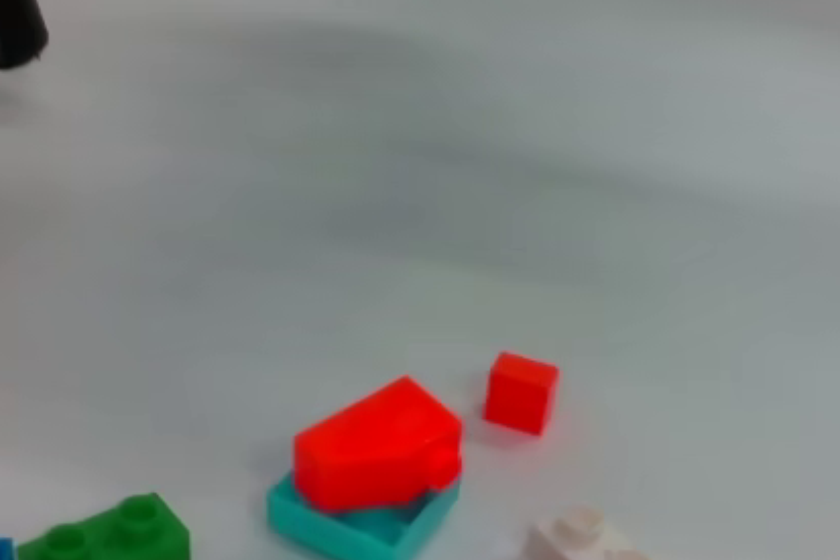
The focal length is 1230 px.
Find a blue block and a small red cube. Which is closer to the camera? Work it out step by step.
Blue block: at (375, 542), depth ≈ 25.4 cm
Small red cube: at (519, 394), depth ≈ 30.4 cm
Compare the depths: 25.4 < 30.4
Closer: blue block
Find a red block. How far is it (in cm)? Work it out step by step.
Pixel: (393, 449)
Endpoints: (305, 497), (453, 416)
Size in the image = sqrt((453 - 305)^2 + (497 - 416)^2) = 169 px
Actual size ≈ 3.6 cm
Depth = focal length * actual size / size in the image = 1230 * 3.6 / 169 = 26.2 cm
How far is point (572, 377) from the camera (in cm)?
32.7
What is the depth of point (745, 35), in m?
0.55
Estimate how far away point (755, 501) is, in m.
0.29
